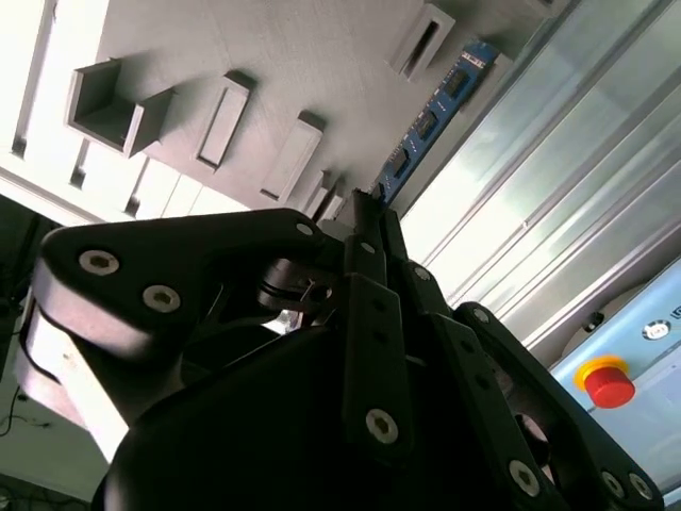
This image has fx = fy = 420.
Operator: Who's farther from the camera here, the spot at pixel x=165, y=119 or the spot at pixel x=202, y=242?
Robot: The spot at pixel x=165, y=119 is further.
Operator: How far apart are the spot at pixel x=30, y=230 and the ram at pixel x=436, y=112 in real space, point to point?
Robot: That's roughly 1.360 m.
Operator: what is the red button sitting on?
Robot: a yellow ring on a light blue panel
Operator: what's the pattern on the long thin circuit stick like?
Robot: it's blue with a row of dark rectangular chips along it.
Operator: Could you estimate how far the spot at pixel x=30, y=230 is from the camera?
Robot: The depth is 1.172 m.
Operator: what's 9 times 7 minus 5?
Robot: 58
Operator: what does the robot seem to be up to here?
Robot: handling a computer memory stick
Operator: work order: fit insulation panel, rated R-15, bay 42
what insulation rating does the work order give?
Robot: R-15
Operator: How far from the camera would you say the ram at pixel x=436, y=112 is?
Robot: Roughly 0.158 m from the viewpoint.
